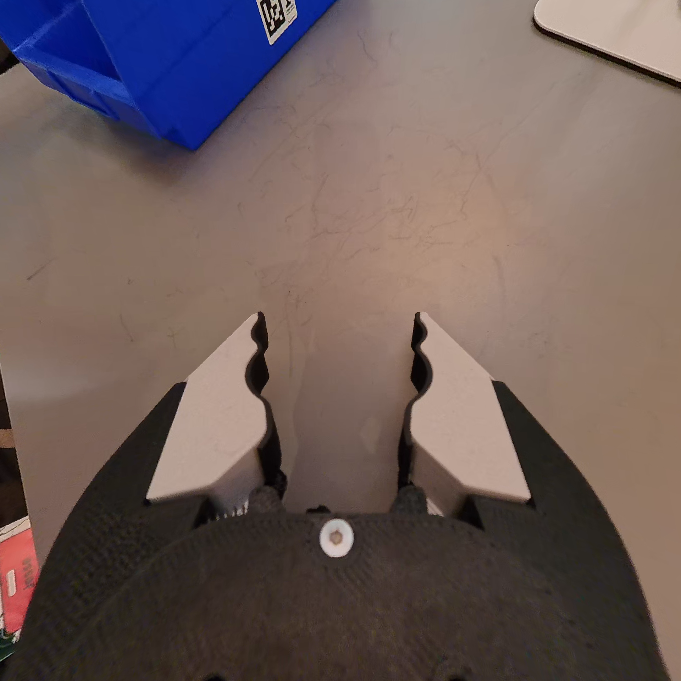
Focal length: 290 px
what is distance of the grey table at pixel (368, 202) to the camera
Roughly is fine. Looks like 19 centimetres.
For the log: distance between the grey table at pixel (368, 202) and the white slab at pixel (619, 33)? Roughly is fine. It's about 20 centimetres.
Judging from the image, how far is the spot at (114, 289) from the spot at (657, 188)? Roughly is fine. About 35 centimetres, straight-line.
How far off is the spot at (113, 390) from whoever took this picture? Roughly is fine. Maybe 19 centimetres.
